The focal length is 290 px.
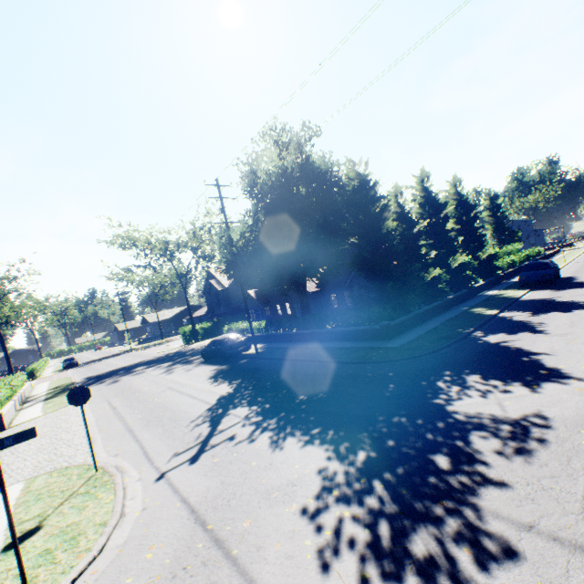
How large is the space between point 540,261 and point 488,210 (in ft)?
165

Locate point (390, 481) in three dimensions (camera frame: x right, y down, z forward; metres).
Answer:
(1.68, 3.25, 5.01)

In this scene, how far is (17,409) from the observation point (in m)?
19.8

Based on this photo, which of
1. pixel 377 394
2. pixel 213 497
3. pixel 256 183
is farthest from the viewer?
pixel 256 183

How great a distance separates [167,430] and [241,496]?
5421 mm

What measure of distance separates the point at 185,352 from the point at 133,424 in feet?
65.7

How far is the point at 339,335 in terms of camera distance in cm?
1756

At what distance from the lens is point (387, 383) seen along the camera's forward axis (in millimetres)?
9367

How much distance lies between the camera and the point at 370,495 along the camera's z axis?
4801mm

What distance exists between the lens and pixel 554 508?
3830 millimetres

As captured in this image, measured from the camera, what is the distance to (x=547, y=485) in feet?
13.8

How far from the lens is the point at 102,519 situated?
566 cm

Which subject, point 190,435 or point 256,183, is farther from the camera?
point 256,183

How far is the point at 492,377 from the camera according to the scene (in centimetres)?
806

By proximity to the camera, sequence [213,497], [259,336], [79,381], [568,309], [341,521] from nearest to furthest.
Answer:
[341,521]
[213,497]
[568,309]
[259,336]
[79,381]

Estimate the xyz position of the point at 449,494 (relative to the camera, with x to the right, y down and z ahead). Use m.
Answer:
(2.40, 3.08, 4.45)

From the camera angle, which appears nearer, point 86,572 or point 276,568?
point 276,568

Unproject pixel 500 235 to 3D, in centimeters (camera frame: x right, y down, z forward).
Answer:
(4516, -1216, 6325)

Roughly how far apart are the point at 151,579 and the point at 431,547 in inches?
153

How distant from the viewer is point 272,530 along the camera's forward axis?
4.54m

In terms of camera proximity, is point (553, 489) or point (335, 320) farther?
point (335, 320)

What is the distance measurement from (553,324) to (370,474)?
1103 cm

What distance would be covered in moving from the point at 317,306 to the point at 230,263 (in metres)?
13.1
